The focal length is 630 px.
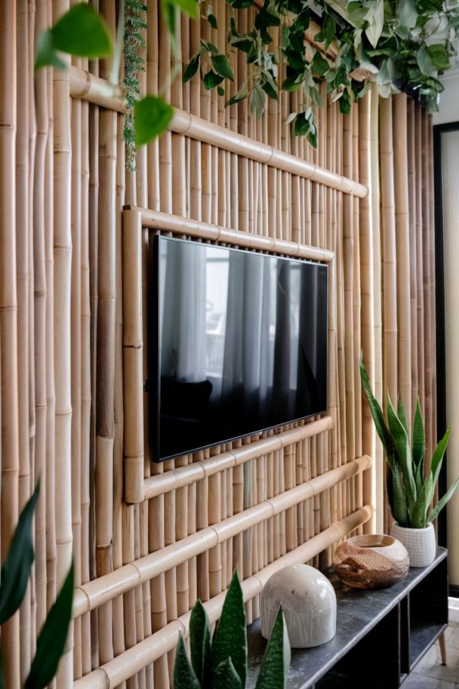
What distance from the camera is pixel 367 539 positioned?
8.52 feet

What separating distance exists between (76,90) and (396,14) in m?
1.34

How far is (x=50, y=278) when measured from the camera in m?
1.42

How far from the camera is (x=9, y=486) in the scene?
1.29 m

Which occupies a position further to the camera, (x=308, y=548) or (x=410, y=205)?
(x=410, y=205)

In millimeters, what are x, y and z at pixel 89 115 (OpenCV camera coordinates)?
(-362, -590, 1628)

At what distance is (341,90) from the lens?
2668 mm

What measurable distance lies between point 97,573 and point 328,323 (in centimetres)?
149

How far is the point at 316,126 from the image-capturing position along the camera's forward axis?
101 inches

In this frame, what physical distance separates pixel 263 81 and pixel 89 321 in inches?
42.7

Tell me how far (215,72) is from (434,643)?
2.62 meters

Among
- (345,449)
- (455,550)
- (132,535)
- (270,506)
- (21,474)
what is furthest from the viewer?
(455,550)

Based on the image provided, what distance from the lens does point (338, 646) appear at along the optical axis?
6.54 feet

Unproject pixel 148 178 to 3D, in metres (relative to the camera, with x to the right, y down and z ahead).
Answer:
(-0.23, -0.47, 1.81)

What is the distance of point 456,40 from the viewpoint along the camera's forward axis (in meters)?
2.91

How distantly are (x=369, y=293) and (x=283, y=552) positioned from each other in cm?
127

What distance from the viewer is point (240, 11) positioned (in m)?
2.19

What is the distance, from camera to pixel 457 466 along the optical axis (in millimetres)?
3408

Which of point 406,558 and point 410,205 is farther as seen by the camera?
point 410,205

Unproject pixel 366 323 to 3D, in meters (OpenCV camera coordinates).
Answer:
(0.65, -0.10, 2.99)

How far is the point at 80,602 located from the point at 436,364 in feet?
8.23

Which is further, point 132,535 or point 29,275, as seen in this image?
point 132,535

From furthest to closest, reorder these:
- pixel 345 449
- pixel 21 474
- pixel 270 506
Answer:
pixel 345 449
pixel 270 506
pixel 21 474
